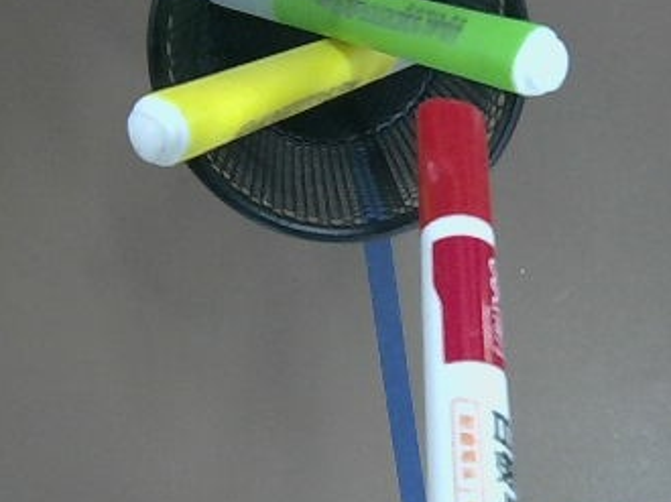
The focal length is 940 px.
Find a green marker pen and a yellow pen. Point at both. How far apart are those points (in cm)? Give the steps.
Green marker pen: pixel (521, 55), depth ≈ 20.2 cm
Yellow pen: pixel (196, 116), depth ≈ 20.6 cm
Difference across the image ≈ 7.1 cm
Depth difference = 20.6 − 20.2 = 0.4 cm
Straight-line distance = √(difference across the image² + depth difference²) = √(7.1² + 0.4²) = 7.1 cm
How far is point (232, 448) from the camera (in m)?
0.363
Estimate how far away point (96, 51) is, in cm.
30.2
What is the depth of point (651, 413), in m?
0.381
